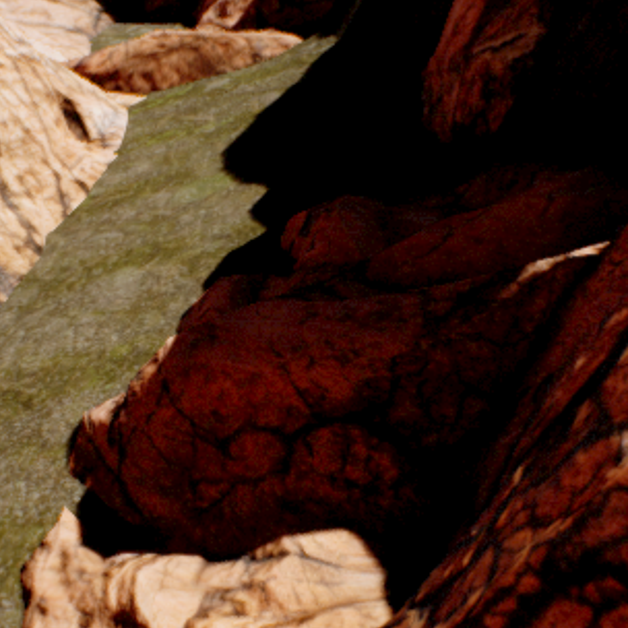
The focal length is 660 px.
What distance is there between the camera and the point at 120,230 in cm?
1307

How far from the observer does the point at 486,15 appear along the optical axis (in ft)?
37.3

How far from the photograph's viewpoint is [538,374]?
5.75 meters

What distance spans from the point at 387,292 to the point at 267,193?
5.24 meters

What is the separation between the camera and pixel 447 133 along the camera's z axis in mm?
11997

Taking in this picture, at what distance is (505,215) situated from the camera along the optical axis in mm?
8115

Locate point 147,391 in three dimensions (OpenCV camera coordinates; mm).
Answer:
(-2006, 930, 7688)

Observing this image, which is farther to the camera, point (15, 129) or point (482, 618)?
point (15, 129)

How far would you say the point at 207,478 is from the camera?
723 cm

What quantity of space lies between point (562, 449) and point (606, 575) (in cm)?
98

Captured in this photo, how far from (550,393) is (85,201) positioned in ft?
39.8

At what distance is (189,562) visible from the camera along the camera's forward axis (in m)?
6.51

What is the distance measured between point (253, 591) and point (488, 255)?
4541 mm

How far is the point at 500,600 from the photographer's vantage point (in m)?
3.36

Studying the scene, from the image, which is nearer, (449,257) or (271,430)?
(271,430)

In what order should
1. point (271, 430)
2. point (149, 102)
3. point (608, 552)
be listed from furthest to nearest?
point (149, 102)
point (271, 430)
point (608, 552)

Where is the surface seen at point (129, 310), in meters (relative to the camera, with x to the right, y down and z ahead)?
(-3.08, -0.04, 10.66)

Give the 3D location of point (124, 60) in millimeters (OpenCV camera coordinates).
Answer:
(-5977, -7879, 20423)

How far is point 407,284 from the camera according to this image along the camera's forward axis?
8.44 m

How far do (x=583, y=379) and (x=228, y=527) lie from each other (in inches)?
157

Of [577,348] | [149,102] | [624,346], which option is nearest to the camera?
[624,346]

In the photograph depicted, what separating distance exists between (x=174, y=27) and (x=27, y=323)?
68.0ft

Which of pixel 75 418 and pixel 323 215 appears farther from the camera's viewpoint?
pixel 323 215
